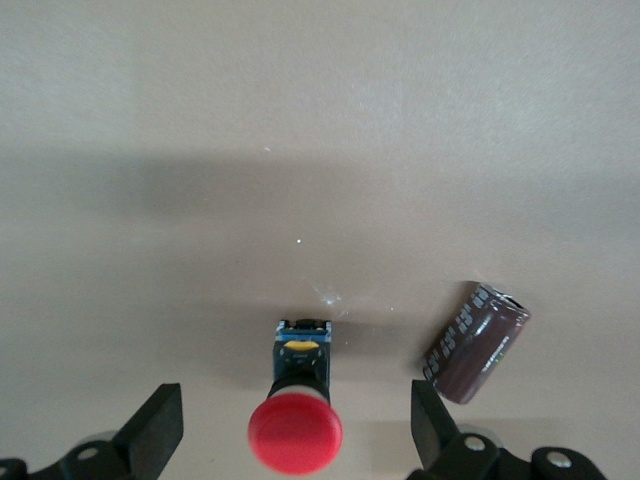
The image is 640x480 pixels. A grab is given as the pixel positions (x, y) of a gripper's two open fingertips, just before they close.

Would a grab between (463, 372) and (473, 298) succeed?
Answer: No

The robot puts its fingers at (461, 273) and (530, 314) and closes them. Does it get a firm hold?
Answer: Yes

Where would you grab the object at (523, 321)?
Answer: [[429, 387], [507, 279]]

